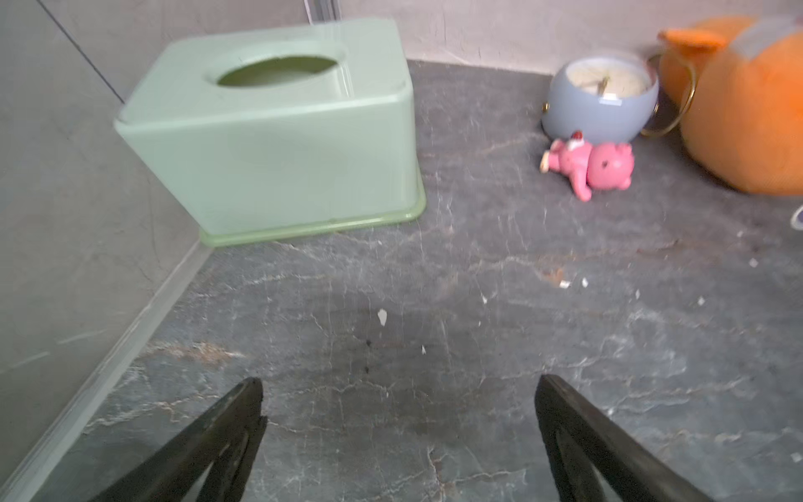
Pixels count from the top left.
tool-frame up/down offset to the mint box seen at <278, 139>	Up by 0.06 m.
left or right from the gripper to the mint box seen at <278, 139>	Left.
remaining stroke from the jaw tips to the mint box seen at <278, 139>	0.12 m.
